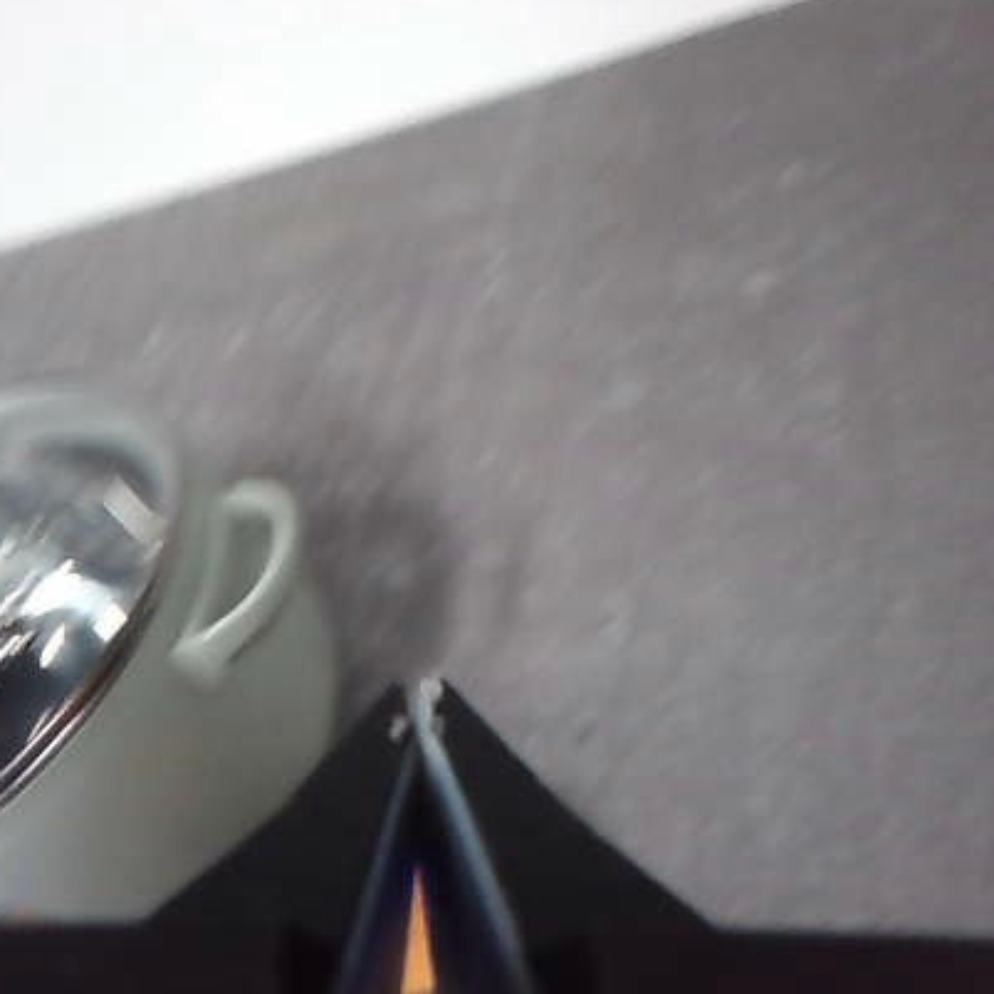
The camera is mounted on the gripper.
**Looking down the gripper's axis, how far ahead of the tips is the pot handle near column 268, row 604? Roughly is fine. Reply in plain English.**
Around 21 cm forward.

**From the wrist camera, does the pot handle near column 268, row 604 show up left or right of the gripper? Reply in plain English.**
Left!

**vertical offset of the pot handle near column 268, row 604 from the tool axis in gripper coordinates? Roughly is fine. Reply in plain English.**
You'd move 9 cm down.

